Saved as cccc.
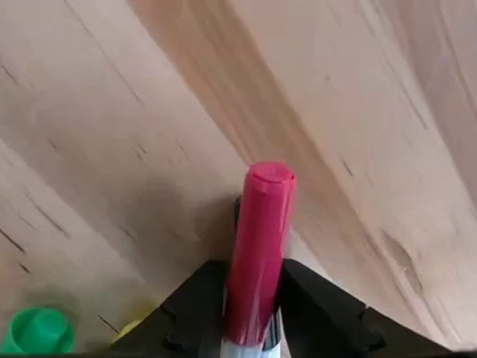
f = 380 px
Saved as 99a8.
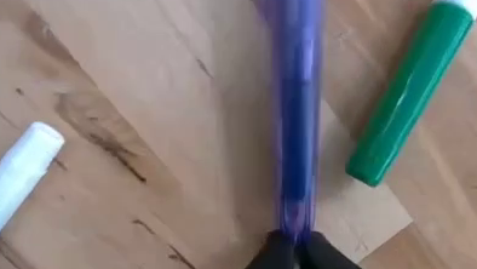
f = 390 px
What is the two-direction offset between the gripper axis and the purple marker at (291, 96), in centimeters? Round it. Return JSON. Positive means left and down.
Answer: {"left_cm": 0, "down_cm": -4}
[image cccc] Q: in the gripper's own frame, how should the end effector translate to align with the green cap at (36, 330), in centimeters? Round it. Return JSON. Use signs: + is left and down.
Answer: {"left_cm": 6, "down_cm": 2}
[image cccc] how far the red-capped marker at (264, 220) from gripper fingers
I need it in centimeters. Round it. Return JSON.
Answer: {"value_cm": 3}
